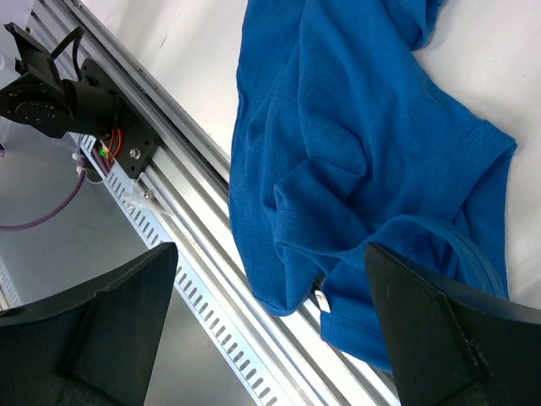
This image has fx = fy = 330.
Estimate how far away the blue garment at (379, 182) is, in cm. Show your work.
True span ≈ 23.2 cm
Opposite edges: (230, 174), (505, 190)
Span in pixels = √((505 - 230)² + (190 - 174)²) = 275 px
Distance = focal length · true span / span in pixels = 330 · 23.2 / 275 = 27.8 cm
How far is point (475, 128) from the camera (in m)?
0.224
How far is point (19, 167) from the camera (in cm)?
60.7
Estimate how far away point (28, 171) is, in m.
0.590
